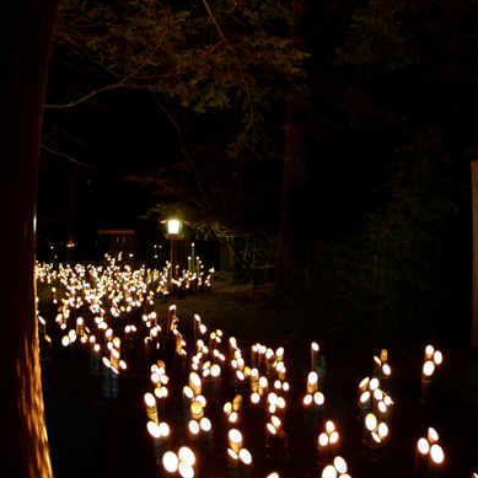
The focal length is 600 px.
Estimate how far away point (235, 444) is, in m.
4.66
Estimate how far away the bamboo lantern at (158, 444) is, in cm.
504.7
